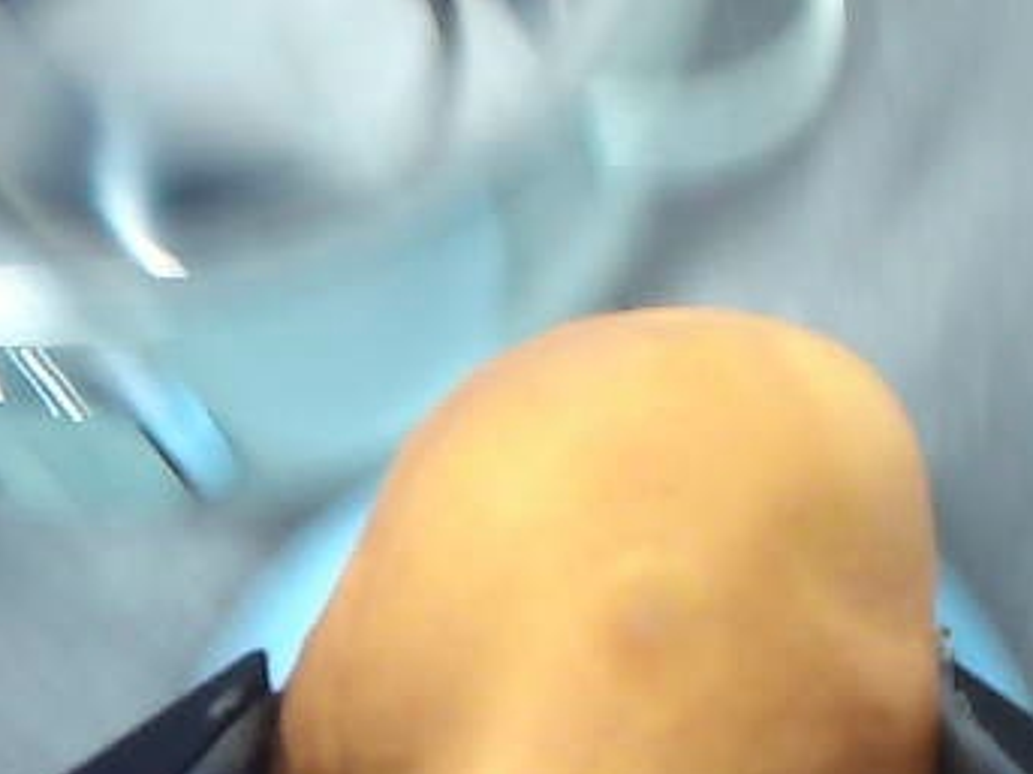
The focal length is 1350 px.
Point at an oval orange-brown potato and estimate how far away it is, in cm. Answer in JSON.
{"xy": [606, 748], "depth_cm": 9.4}
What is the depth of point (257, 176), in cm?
37.1
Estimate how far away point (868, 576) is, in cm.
11.1
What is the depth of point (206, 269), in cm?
23.3
